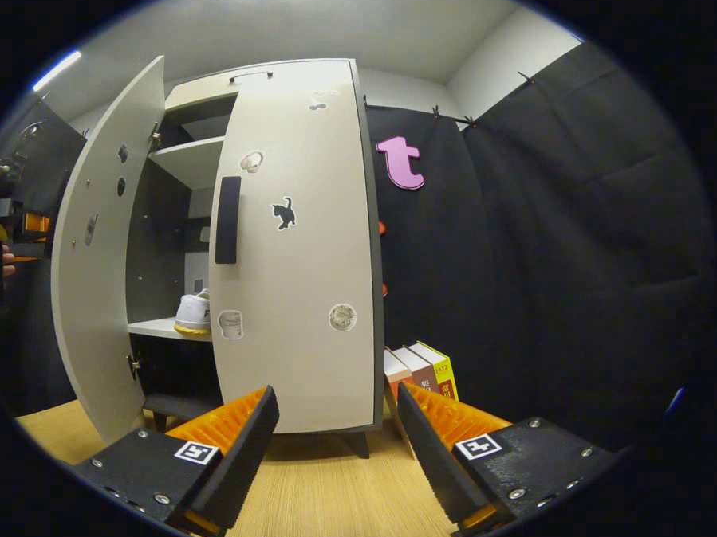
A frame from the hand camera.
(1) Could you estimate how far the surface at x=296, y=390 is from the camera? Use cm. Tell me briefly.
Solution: Looking through the camera, the surface at x=296, y=390 is about 36.9 centimetres away.
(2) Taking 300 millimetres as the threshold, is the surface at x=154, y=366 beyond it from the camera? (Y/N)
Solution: Y
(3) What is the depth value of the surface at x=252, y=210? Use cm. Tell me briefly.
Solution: The distance between the lens and the surface at x=252, y=210 is 37.9 centimetres.
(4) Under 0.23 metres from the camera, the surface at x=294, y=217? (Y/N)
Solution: N
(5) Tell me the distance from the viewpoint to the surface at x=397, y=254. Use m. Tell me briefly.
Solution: The distance from the camera to the surface at x=397, y=254 is 0.900 metres.
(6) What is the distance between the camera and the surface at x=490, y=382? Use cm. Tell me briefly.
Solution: The estimated depth of the surface at x=490, y=382 from the camera is 86.2 centimetres.
